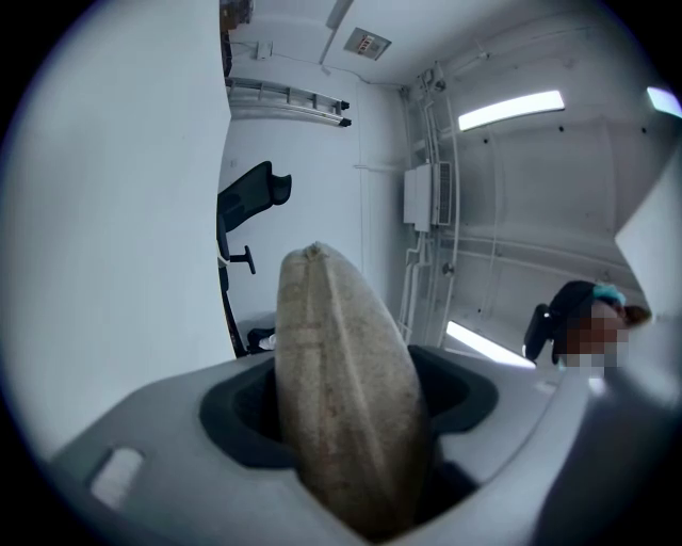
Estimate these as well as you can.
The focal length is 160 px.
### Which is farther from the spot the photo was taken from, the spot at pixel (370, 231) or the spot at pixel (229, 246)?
The spot at pixel (370, 231)

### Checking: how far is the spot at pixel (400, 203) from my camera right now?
8.1 ft

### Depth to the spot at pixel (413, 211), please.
7.1 ft

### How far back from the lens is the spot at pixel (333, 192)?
6.6 ft

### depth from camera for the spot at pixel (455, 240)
5.7 ft

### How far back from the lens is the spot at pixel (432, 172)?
5.9 ft

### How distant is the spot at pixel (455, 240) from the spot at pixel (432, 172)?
3.2 ft

